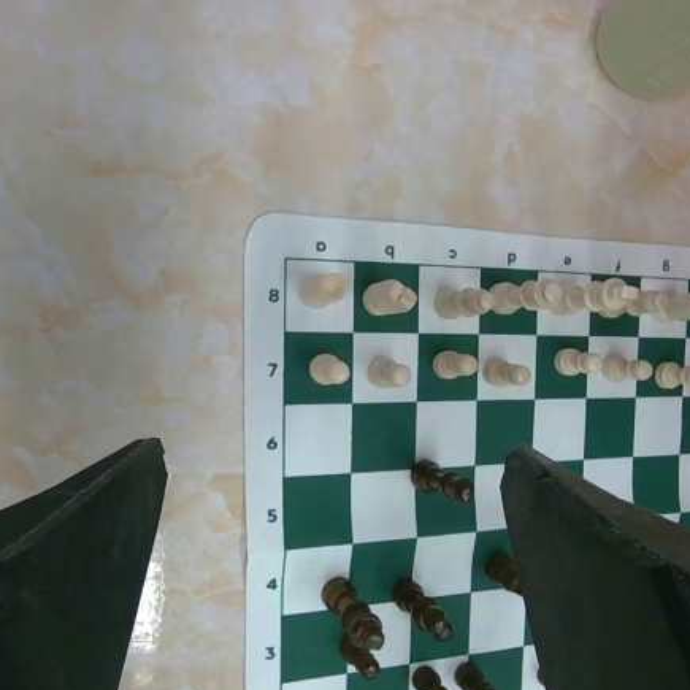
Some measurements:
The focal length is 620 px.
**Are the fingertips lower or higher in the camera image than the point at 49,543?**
higher

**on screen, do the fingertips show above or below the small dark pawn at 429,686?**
above

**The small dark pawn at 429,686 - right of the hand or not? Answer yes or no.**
yes

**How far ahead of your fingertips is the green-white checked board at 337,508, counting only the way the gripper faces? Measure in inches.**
3.1 inches

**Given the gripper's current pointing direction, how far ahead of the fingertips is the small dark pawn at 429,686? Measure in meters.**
0.009 meters

